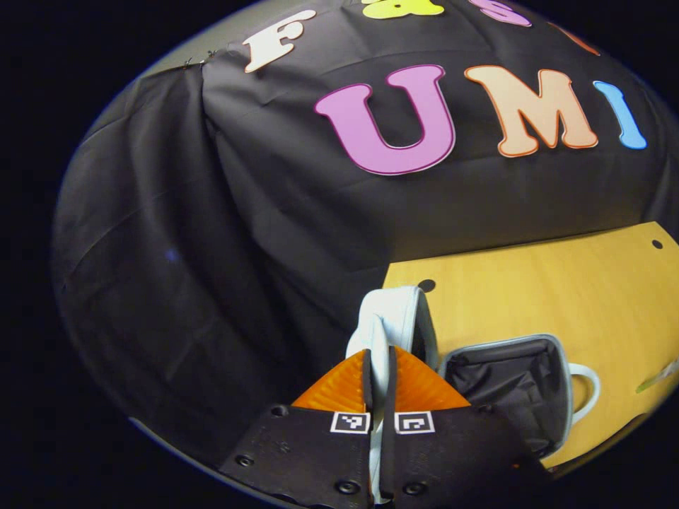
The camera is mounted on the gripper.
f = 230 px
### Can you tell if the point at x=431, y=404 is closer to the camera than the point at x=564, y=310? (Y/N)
Y

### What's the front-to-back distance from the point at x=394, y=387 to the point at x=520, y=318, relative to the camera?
17.3 cm

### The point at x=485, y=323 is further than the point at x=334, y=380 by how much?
19.4 cm

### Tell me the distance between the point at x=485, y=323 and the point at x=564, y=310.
14.5 cm

